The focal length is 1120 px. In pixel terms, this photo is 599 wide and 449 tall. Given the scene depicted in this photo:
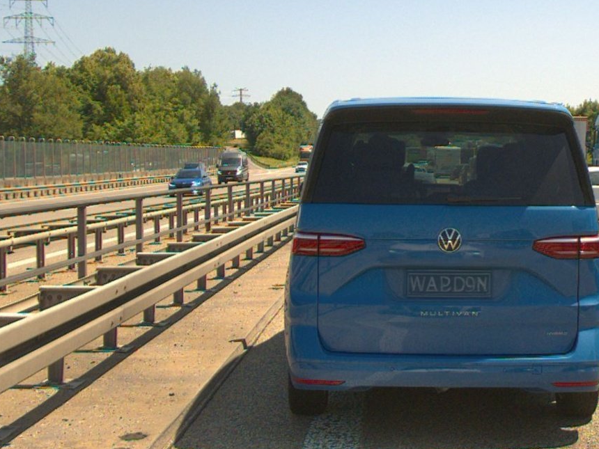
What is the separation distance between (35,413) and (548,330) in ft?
9.69

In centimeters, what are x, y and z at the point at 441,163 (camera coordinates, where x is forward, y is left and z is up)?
(613, -78, 32)

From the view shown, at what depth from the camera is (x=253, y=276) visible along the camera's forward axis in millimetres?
14465

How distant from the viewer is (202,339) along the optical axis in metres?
9.37

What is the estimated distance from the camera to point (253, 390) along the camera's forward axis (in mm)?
7699

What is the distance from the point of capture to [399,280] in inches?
241

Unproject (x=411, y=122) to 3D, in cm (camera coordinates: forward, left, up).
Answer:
(624, -62, 55)

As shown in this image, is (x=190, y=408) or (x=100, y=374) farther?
(x=100, y=374)

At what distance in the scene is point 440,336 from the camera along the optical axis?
20.0 ft

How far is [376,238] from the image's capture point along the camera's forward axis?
6080 mm

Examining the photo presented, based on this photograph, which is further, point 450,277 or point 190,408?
point 190,408

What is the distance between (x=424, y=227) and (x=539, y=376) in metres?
0.98

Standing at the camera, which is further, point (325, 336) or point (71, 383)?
point (71, 383)

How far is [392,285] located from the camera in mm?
6162

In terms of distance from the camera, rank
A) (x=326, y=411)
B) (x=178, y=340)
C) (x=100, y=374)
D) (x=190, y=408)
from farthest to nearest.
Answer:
(x=178, y=340) > (x=100, y=374) > (x=190, y=408) > (x=326, y=411)

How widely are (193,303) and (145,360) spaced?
3117 millimetres

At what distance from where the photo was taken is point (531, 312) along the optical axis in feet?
19.9

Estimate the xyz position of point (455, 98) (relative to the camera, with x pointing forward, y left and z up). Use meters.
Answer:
(6.68, -0.93, 0.72)

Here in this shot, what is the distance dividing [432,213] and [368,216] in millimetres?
352

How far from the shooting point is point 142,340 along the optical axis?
9.24 m

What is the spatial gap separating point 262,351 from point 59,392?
227 cm

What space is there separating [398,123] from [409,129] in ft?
0.26

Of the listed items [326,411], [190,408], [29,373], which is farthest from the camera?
[190,408]
